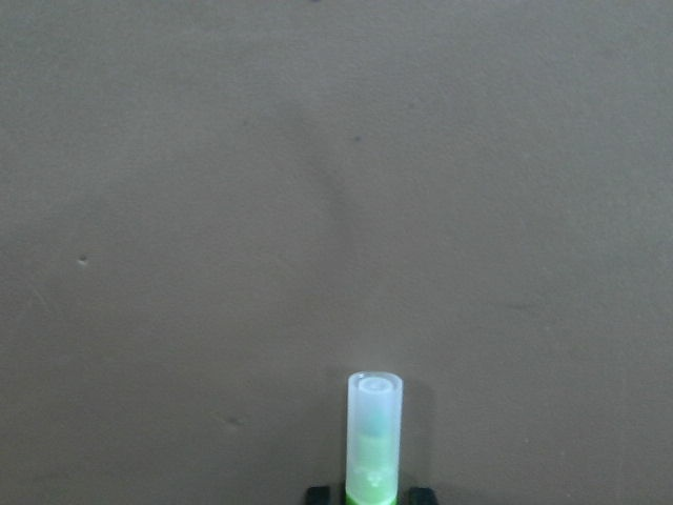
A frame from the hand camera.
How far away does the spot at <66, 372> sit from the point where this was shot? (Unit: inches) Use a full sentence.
Looking through the camera, the spot at <66, 372> is about 5.7 in away.
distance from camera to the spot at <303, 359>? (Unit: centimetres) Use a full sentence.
The spot at <303, 359> lies at roughly 14.4 cm from the camera.
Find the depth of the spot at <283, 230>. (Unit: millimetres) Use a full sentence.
From the viewpoint of this photo, the spot at <283, 230> is 137 mm away.
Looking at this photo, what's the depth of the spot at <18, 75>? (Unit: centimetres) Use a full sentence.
The distance between the lens and the spot at <18, 75> is 13.0 cm.
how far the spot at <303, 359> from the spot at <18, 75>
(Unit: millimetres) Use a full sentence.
Measured point to point, the spot at <303, 359> and the spot at <18, 75> are 110 mm apart.
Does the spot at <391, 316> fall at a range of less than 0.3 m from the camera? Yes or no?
yes
